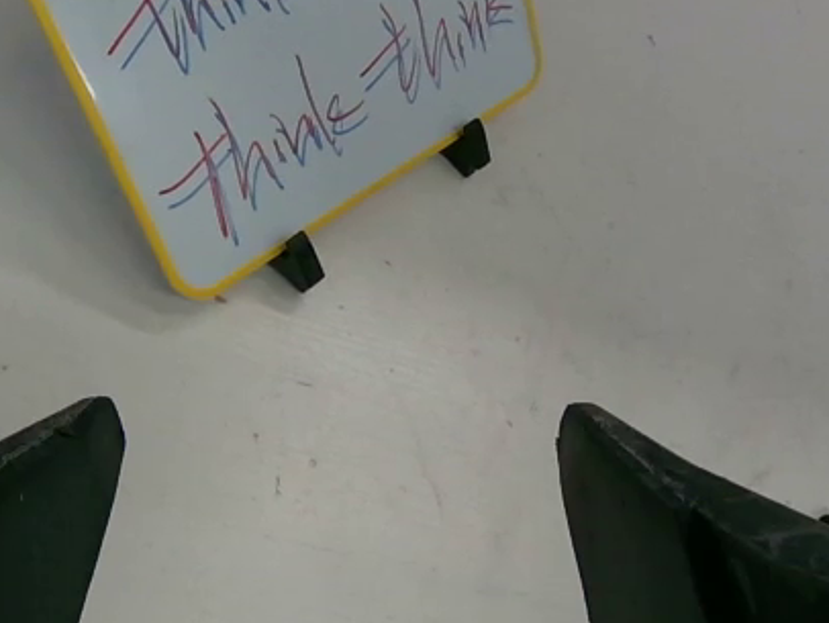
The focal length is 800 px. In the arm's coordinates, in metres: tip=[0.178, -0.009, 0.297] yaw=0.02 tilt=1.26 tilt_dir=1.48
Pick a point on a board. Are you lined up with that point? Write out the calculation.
Board: at (282, 13)
Spot straight below the gripper: (171, 548)
Gap right in the picture ≈ 0.024 m
Gap up in the picture ≈ 0.262 m
Picture right, in the arm's axes = (cos(yaw), sin(yaw)) = (cos(0.02), sin(0.02)) = (1.000, 0.020)
Picture up, in the arm's axes = (-sin(yaw), cos(yaw)) = (-0.020, 1.000)
Move = gap right × picture right + gap up × picture up = 0.024 × (1.000, 0.020) + 0.262 × (-0.020, 1.000) = (0.019, 0.262) m
Goal = tip + move = (0.178, -0.009) + (0.019, 0.262) = (0.197, 0.253) m
Distance to move = √(0.019² + 0.262²) = 0.263 m
Lined up (within 0.02 m)? 0.263 ≥ 0.02, so no
